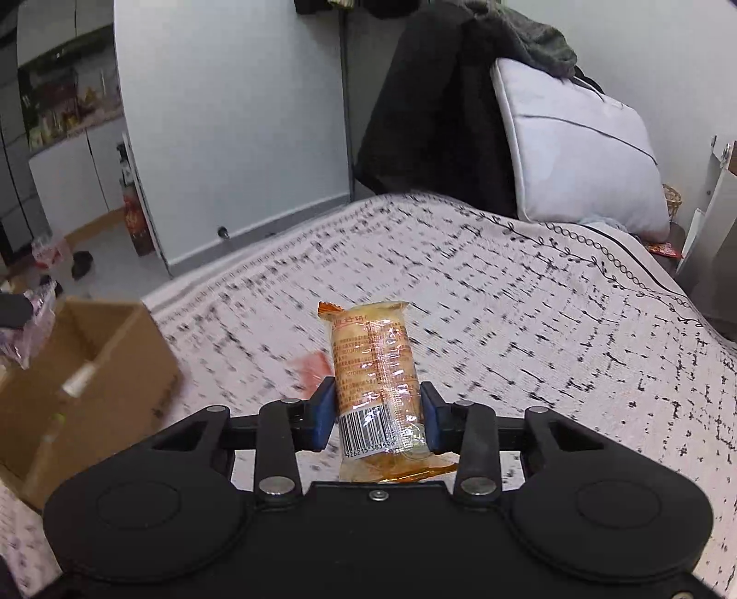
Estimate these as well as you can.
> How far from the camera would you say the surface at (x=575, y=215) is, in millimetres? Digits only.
405
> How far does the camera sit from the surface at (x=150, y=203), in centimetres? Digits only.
101.6
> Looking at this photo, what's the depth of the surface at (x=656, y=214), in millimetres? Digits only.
448
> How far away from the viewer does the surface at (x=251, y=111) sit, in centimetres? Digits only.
109.3
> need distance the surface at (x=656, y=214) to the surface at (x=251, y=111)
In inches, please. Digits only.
51.3
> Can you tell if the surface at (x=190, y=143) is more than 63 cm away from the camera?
yes
